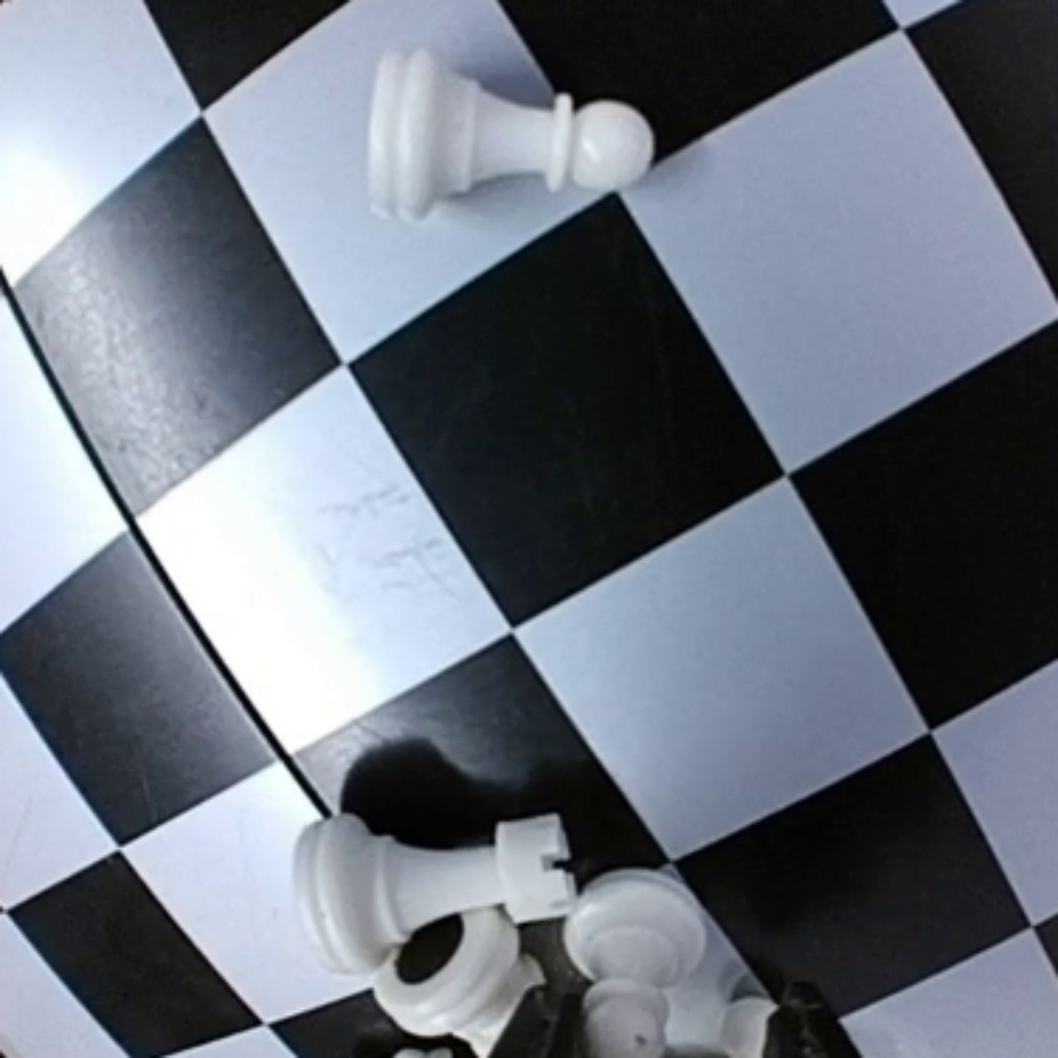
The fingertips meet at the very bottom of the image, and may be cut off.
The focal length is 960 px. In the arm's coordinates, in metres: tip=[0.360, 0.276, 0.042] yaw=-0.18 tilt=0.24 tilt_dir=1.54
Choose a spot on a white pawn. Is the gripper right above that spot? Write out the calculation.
White pawn: at (448, 139)
Where the gripper would land: (674, 1025)
Offset right in the image ≈ -0.017 m
Offset up in the image ≈ 0.088 m
Image right, in the arm's axes = (cos(yaw), sin(yaw)) = (cos(-0.18), sin(-0.18)) = (0.984, -0.179)
Image up, in the arm's axes = (-sin(yaw), cos(yaw)) = (0.179, 0.984)
Move = offset right × image right + offset up × image up = -0.017 × (0.984, -0.179) + 0.088 × (0.179, 0.984) = (-0.001, 0.090) m
Goal = tip + move = (0.360, 0.276) + (-0.001, 0.090) = (0.359, 0.366) m
Distance to move = √((-0.001)² + 0.090²) = 0.090 m
Lined up (within 0.02 m)? 0.090 ≥ 0.02, so no
